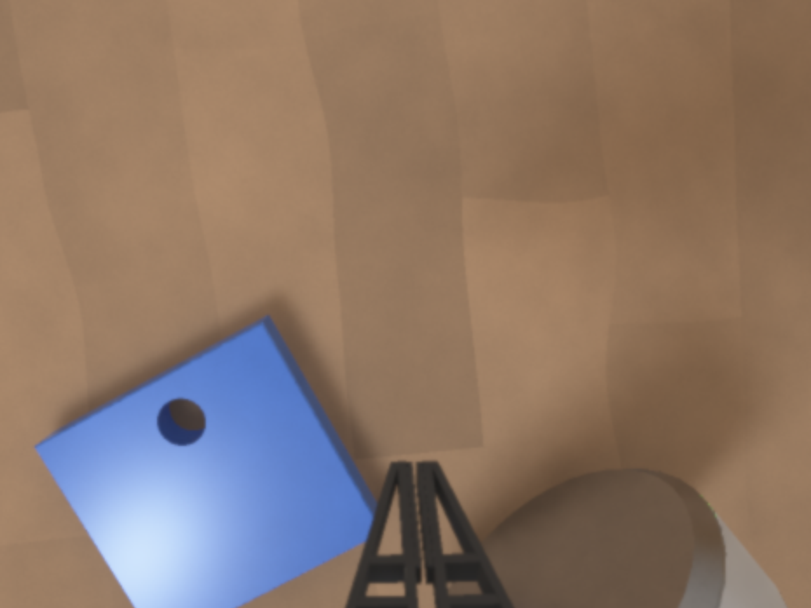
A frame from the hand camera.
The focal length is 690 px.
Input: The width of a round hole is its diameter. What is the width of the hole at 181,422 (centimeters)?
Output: 1.4
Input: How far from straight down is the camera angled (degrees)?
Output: 11
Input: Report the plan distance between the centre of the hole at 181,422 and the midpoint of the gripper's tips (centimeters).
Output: 6.4
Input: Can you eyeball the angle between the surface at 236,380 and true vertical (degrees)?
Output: 90
